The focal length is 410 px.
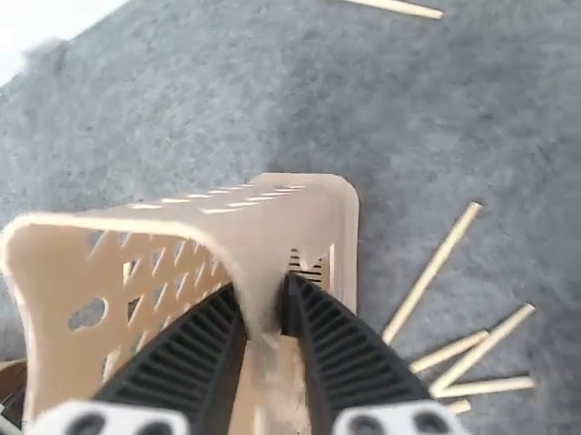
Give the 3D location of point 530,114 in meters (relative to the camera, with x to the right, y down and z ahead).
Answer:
(0.136, -0.061, 0.241)

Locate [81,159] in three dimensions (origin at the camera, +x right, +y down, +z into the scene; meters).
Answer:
(-0.179, -0.048, 0.338)

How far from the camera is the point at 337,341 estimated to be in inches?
3.90

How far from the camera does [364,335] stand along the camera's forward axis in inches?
3.97

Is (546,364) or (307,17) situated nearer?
(546,364)

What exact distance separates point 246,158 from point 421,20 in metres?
0.146

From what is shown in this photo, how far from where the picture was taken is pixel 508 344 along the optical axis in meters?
0.241

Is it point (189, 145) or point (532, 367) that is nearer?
point (532, 367)

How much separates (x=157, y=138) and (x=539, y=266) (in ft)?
0.902

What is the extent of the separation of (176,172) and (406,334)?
200mm

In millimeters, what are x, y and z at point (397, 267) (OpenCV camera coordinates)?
(62, 32, 260)

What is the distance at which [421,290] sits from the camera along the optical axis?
25.5cm

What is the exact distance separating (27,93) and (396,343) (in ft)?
1.201

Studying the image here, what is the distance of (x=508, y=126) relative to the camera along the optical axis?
244mm

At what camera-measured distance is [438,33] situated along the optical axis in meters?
0.258

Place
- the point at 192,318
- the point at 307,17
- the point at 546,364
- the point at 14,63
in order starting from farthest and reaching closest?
the point at 14,63 > the point at 307,17 > the point at 546,364 > the point at 192,318

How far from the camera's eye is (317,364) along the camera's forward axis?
0.300 feet

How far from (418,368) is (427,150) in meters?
0.136

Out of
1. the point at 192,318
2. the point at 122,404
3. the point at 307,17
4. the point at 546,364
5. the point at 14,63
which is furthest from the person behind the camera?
the point at 14,63

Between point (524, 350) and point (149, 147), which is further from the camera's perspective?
point (149, 147)

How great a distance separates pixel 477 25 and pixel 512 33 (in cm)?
2.1

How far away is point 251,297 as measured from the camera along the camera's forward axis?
11.4 cm

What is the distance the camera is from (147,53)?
322 mm
